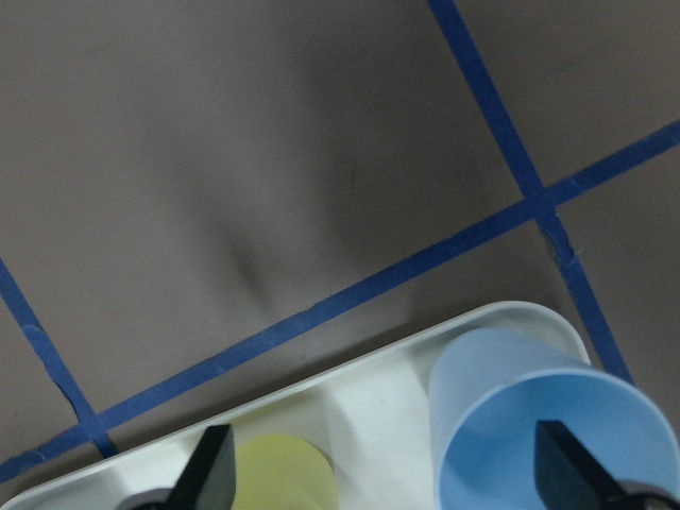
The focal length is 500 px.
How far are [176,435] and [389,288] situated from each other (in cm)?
12.9

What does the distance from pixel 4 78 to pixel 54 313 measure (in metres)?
0.112

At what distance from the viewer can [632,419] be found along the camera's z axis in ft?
0.585

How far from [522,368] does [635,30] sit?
0.517ft

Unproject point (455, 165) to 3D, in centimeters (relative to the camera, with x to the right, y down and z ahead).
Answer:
(4.9, -4.2, 22.9)

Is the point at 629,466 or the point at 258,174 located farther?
the point at 258,174

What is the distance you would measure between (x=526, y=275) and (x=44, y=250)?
0.232m

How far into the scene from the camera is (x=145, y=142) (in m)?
0.229

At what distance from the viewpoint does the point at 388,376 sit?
0.246 meters

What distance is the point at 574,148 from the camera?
0.227 m

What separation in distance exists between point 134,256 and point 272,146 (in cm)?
8.6

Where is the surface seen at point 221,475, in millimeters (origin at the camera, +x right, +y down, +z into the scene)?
(-31, 54, 122)

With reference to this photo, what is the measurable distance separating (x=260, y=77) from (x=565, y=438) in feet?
0.608

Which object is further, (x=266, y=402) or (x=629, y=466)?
(x=266, y=402)

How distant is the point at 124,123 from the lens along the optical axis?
0.227m

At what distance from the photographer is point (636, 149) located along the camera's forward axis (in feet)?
0.743

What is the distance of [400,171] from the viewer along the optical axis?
230 mm

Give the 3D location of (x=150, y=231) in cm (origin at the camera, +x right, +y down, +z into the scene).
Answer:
(-9.4, -1.2, 23.7)

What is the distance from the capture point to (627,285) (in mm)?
239

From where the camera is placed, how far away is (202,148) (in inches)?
9.02
